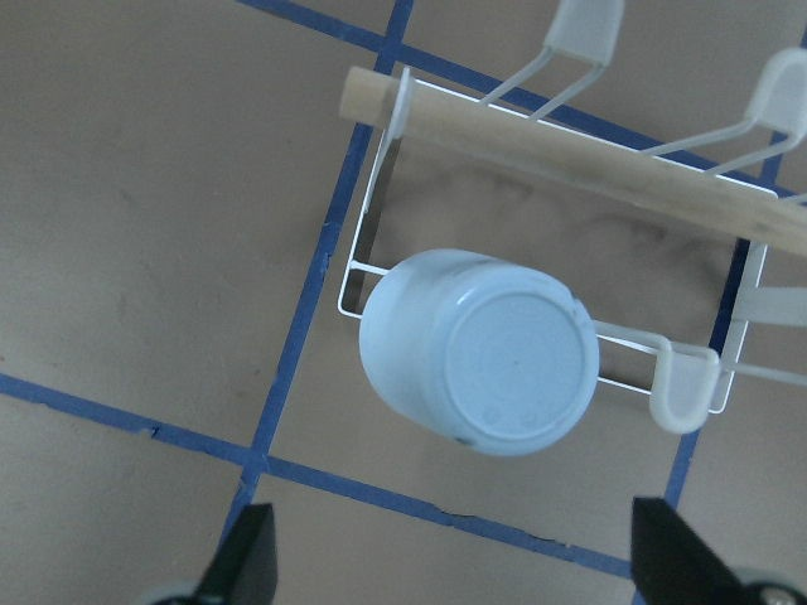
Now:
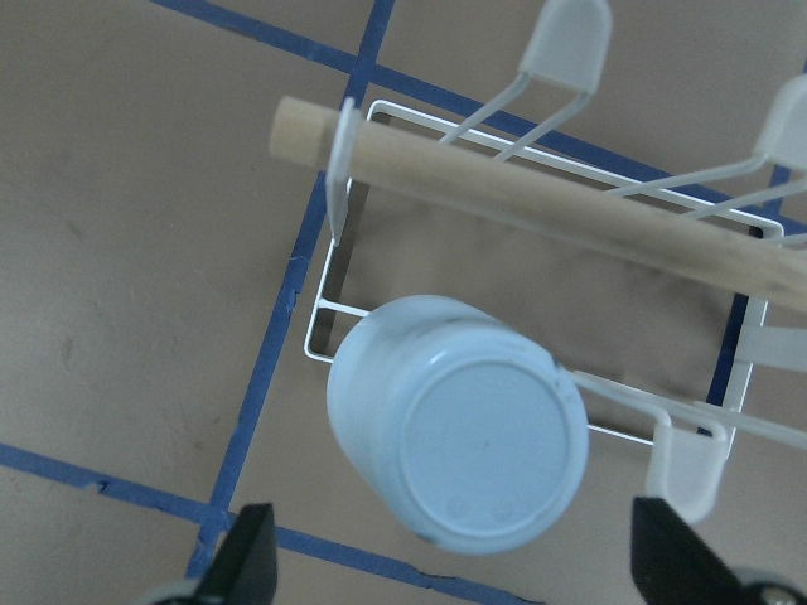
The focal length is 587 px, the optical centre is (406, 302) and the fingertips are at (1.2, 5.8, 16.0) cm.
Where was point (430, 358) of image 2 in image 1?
[470, 289]
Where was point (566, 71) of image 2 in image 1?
[584, 44]
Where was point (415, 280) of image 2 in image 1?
[438, 243]
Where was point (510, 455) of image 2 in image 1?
[535, 372]
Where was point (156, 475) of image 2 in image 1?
[203, 422]
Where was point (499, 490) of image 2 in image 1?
[526, 401]
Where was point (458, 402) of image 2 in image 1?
[493, 327]
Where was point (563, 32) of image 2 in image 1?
[582, 12]
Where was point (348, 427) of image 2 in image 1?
[389, 358]
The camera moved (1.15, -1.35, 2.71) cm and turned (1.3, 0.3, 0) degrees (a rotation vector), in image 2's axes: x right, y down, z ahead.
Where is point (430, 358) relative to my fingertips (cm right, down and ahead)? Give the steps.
In image 1: (470, 289)
Lens distortion: small
Corrected for the turn = (470, 289) rotated by (-1.3, -0.3, 0) degrees = (467, 302)
Shift in y = 302 - 358 = -56 px
Pixels from centre = 302 - 302 = 0 px
Depth = (focal length * move down - pixels from centre * move ahead) / shift = (587 * (-1.35) - 0 * 2.71) / (-56) = (-792.45 - 0) / (-56) = -792.45 / (-56) = 14.2 cm
Right of the camera = (x - centre x) * depth / focal length = (430 - 406) * 14.2 / 587 = 0.6 cm
Down from the camera = (y - centre y) * depth / focal length = (358 - 302) * 14.2 / 587 = 1.4 cm
From the fingertips = (right, down, depth) - fingertips = (0.6, 1.4, 14.2) - (1.2, 5.8, 16.0) = (-0.6, -4.4, -1.8) cm
Between the fingers? no
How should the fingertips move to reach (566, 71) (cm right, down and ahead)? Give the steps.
In image 1: (584, 44)
Lens distortion: small
Corrected for the turn = (584, 44) rotated by (-1.3, -0.3, 0) degrees = (579, 60)
Shift in x = 579 - 566 = 13 px
Pixels from centre = 579 - 406 = 173 px
Depth = (focal length * move right - pixels from centre * move ahead) / shift = (587 * 1.15 - 173 * 2.71) / 13 = (675.05 - 468.83) / 13 = 206.22 / 13 = 15.9 cm
Right of the camera = (x - centre x) * depth / focal length = (566 - 406) * 15.9 / 587 = 4.3 cm
Down from the camera = (y - centre y) * depth / focal length = (71 - 302) * 15.9 / 587 = -6.3 cm
From the fingertips = (right, down, depth) - fingertips = (4.3, -6.3, 15.9) - (1.2, 5.8, 16.0) = (3.1, -12.1, -0.1) cm
Between the fingers? no
